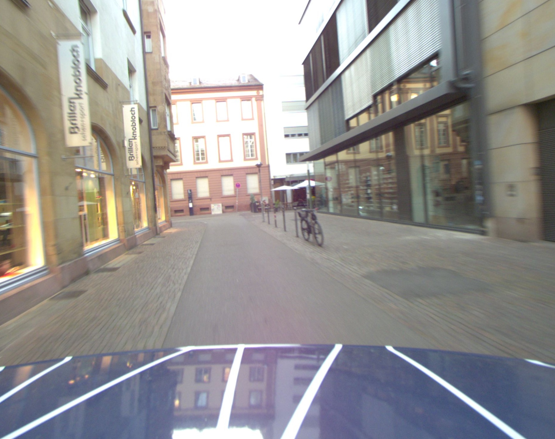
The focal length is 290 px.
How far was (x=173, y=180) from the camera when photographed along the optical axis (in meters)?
29.5

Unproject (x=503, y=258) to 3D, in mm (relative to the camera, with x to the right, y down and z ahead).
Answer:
(4744, 798, 6939)

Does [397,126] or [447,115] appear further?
[397,126]

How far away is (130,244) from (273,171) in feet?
77.8

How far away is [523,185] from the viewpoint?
7220 mm

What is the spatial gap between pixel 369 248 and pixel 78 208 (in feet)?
25.8

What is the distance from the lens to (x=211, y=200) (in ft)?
99.6

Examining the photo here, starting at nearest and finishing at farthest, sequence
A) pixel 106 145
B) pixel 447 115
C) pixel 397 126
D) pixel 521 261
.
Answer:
pixel 521 261, pixel 106 145, pixel 447 115, pixel 397 126

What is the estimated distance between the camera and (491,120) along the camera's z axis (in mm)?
7700

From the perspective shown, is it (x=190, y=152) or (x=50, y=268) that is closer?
(x=50, y=268)

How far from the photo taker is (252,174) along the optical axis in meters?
31.3

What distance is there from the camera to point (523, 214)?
24.1 ft

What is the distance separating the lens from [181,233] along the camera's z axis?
14405 millimetres

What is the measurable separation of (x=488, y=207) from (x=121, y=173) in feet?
34.2

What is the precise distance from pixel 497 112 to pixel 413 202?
4.08 meters

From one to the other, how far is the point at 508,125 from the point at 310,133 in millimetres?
14063

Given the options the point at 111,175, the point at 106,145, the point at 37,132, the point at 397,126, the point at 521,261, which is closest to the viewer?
the point at 37,132

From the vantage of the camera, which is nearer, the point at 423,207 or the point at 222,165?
the point at 423,207

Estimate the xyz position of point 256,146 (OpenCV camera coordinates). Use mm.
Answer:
(-2575, -7978, 30947)

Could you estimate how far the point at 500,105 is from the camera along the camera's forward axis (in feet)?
24.4

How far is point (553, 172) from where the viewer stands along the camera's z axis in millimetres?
6933

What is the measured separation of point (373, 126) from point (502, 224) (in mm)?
5386

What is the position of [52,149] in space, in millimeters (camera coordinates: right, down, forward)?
(-4400, -1350, 4974)
